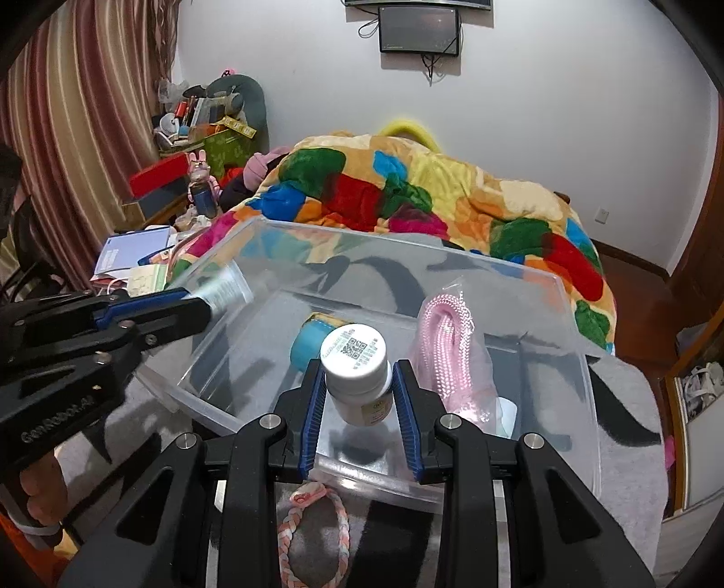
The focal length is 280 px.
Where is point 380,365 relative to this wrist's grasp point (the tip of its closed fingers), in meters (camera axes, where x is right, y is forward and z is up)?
(0.008, -0.031, 0.013)

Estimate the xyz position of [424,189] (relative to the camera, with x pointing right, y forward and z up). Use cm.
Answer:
(17.6, 66.2, 28.4)

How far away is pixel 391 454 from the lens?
0.496 ft

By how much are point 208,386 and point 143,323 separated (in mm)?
109

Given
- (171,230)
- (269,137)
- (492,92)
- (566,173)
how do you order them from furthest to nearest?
(269,137) → (566,173) → (492,92) → (171,230)

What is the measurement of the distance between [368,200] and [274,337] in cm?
47.6

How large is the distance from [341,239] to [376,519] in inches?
7.46

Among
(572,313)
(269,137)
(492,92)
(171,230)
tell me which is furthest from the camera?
(269,137)

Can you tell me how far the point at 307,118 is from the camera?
1419 millimetres

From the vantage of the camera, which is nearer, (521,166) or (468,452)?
(468,452)

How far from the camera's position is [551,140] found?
1.055m

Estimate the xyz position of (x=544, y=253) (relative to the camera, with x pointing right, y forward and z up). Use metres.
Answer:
(0.380, 0.466, 0.096)

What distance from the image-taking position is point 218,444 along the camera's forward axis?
2.70 inches

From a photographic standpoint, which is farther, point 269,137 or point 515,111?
point 269,137

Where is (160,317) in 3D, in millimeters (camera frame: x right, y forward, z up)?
(-89, 105, -8)

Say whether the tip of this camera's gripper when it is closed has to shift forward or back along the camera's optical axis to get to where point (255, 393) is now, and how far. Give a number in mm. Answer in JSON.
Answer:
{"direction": "forward", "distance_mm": 55}

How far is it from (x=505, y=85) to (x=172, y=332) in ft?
5.352

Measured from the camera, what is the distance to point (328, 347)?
0.344 feet

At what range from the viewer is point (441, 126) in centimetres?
125.8

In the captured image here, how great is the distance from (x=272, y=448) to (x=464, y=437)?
0.054 meters

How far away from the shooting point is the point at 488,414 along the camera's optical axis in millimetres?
100

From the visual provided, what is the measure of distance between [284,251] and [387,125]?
148.2 centimetres

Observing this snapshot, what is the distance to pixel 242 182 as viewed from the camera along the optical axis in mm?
864

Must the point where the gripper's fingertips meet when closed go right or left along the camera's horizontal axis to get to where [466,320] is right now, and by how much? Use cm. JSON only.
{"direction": "right", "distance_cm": 5.8}

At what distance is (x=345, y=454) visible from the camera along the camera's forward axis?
152mm

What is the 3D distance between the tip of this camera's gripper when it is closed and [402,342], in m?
0.094

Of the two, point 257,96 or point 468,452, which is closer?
point 468,452
